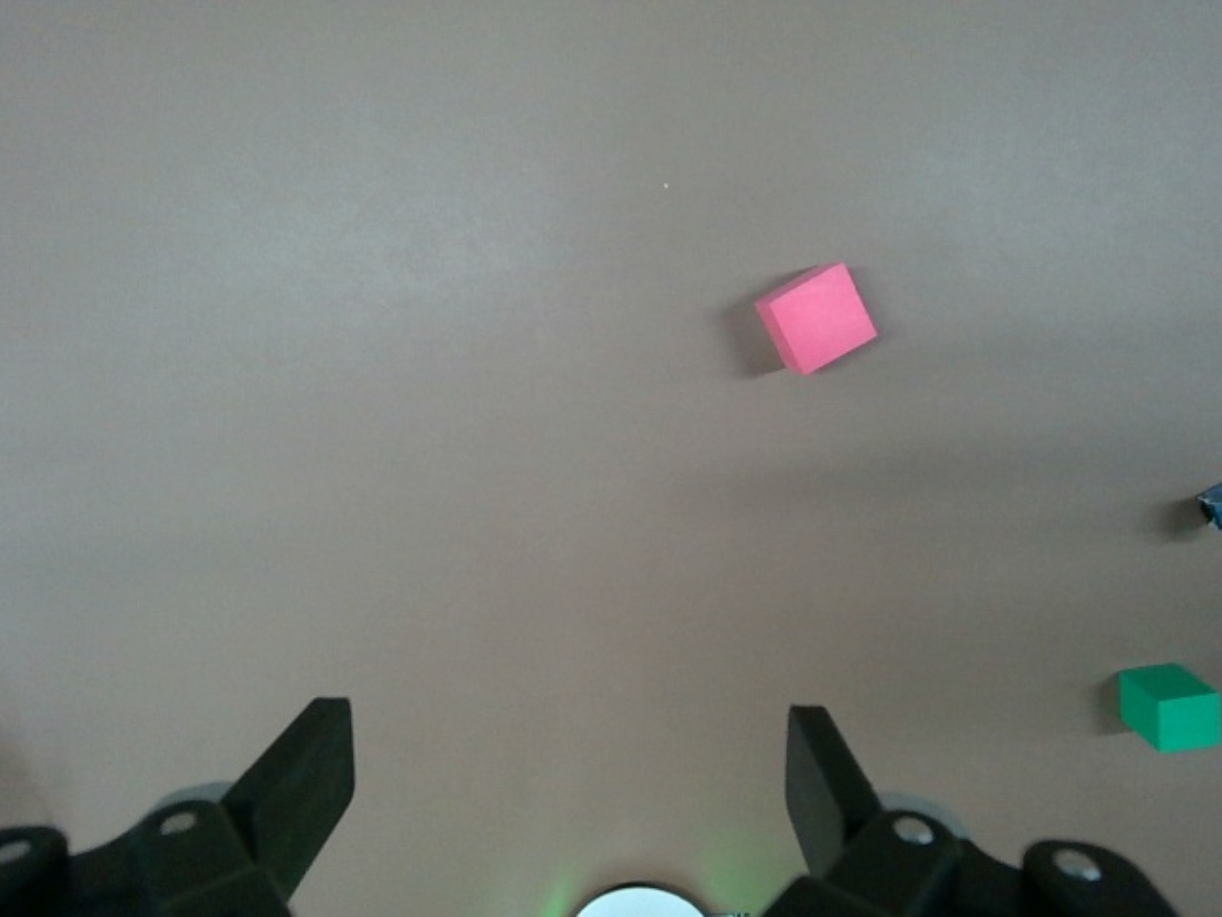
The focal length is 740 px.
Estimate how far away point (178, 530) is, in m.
0.638
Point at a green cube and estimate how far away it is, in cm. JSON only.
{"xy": [1169, 705], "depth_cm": 60.2}
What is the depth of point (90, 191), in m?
0.575
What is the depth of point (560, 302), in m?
0.589
